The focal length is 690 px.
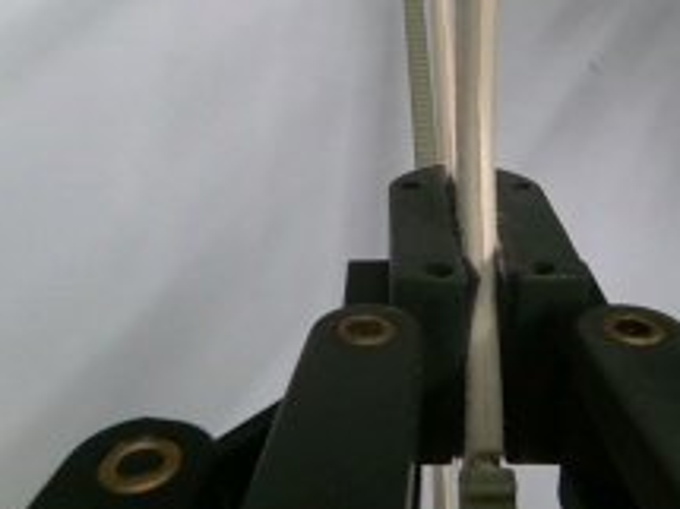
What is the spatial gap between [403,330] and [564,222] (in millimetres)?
153

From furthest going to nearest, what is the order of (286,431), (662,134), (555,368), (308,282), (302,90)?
(662,134), (302,90), (308,282), (555,368), (286,431)

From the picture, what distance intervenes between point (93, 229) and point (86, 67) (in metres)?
0.048

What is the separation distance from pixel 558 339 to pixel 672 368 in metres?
0.016

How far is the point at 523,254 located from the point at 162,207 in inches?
4.66

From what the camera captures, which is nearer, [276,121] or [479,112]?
[479,112]

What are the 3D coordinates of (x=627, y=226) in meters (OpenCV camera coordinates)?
(0.096, -0.009, 0.219)

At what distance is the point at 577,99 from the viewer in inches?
9.24

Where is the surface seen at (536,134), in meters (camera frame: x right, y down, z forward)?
(0.066, -0.040, 0.224)

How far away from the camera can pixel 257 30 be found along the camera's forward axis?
211 mm

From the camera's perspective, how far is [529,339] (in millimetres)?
83

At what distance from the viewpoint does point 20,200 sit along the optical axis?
0.575 feet

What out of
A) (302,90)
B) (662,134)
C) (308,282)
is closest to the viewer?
(308,282)

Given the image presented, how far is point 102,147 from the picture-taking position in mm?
185

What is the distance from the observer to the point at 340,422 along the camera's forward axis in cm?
6.4

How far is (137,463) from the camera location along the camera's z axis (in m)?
0.065

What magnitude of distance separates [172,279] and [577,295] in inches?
4.64

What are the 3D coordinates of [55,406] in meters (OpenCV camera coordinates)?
(-0.062, 0.033, 0.160)

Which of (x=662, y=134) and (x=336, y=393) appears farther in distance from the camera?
(x=662, y=134)

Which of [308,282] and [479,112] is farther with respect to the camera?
[308,282]

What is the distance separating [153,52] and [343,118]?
57 millimetres

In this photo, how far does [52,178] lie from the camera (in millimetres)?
179

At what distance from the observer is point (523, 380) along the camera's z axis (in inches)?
3.32
